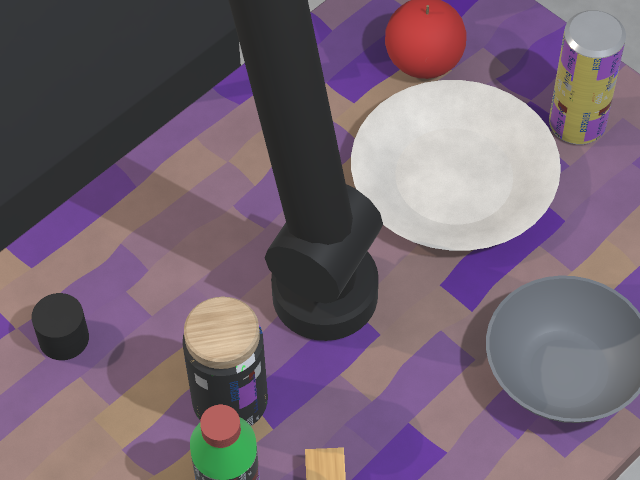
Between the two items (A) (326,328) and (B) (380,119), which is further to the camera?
(B) (380,119)

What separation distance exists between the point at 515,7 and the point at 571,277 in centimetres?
33.9

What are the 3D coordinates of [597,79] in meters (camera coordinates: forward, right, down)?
(1.451, 0.242, -0.140)

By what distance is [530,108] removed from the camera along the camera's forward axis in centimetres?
152.9

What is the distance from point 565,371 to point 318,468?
0.753ft

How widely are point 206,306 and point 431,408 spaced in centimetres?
22.1

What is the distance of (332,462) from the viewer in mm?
1342

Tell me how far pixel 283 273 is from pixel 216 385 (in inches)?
4.72

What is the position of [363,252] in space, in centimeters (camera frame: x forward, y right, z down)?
(136.5, 3.6, 1.0)

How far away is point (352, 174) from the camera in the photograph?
4.891ft

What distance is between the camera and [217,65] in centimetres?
220.9

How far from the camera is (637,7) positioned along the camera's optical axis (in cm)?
264.7

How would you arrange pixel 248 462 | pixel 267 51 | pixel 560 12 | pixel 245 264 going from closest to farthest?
pixel 267 51 < pixel 248 462 < pixel 245 264 < pixel 560 12

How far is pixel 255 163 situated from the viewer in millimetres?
1529

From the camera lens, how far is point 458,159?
4.998 feet

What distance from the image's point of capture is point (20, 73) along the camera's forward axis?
1.898 meters

